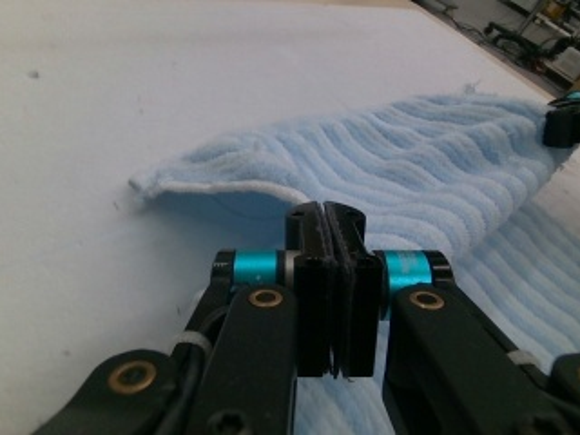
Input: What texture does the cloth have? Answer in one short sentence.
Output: The cloth has raised, parallel ribs running across it.
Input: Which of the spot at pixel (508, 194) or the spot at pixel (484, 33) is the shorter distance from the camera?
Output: That's the spot at pixel (508, 194).
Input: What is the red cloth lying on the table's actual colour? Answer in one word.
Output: Blue
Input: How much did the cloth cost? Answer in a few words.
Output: Can't tell from the photo.
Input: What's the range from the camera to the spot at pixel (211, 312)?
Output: I'd say 75 mm.
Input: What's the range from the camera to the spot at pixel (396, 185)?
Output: Approximately 202 mm.
